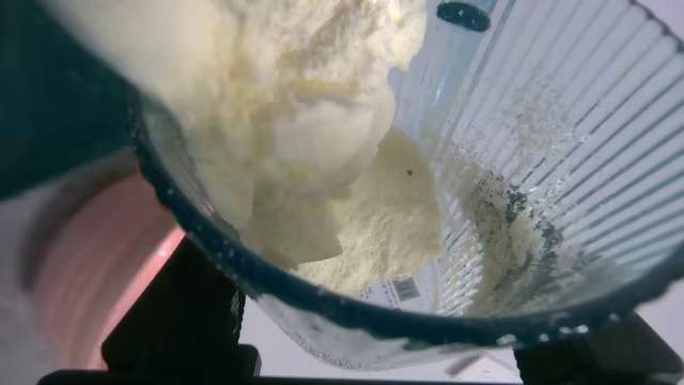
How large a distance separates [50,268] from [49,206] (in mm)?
31

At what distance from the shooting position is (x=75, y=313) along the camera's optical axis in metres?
0.156

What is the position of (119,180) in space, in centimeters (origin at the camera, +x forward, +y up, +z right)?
(20.1, 0.9, -12.9)

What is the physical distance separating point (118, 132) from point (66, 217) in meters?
0.121

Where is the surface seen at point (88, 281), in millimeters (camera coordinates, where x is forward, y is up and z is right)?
(158, -39, -116)

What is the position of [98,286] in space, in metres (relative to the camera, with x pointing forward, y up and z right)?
(0.156, -0.041, -0.109)

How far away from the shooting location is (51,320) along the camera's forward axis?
0.164 meters

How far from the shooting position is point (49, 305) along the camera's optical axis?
0.544 feet

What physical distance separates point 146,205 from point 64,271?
4.7 centimetres

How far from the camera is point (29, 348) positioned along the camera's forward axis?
7.70 inches

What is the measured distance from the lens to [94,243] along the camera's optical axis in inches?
6.49

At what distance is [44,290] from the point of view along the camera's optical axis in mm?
170

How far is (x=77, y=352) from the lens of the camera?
0.511 ft

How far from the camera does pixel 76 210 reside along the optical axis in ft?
0.592

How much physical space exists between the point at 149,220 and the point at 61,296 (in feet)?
0.171

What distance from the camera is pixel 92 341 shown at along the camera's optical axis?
0.152 meters
